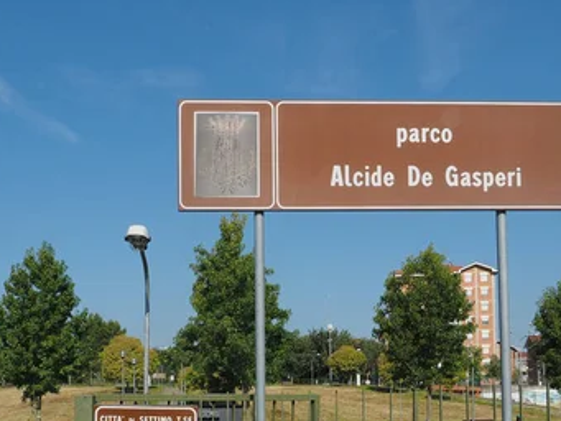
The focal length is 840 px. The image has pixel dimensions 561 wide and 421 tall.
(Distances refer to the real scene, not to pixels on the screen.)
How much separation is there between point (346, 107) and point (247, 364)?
25.1 meters

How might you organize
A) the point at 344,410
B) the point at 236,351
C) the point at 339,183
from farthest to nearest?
the point at 344,410, the point at 236,351, the point at 339,183

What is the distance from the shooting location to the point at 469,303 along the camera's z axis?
34700 millimetres

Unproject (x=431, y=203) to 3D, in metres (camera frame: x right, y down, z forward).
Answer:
(1.04, -0.05, 5.79)

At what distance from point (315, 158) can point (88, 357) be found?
36691 millimetres

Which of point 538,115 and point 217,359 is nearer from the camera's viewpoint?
point 538,115

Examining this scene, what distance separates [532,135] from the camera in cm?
596

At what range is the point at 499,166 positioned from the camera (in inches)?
232

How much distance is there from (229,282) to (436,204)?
2551 centimetres

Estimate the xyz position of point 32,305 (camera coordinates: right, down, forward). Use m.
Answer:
(-11.24, 4.28, 37.96)

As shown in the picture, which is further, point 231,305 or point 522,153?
point 231,305

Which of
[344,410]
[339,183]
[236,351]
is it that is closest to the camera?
[339,183]

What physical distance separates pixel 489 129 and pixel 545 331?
3421 centimetres

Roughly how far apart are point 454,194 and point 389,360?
94.8 ft

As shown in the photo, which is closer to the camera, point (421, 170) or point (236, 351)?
point (421, 170)

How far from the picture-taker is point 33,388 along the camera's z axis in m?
37.4

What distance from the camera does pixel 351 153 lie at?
5.83 meters

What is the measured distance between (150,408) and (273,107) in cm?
220

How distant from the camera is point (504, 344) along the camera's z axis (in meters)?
4.97

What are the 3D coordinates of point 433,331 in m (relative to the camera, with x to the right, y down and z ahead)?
(5.98, 4.73, 32.68)

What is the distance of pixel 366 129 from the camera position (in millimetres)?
5881

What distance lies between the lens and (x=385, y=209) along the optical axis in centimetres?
574

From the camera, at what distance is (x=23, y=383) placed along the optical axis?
37688 millimetres
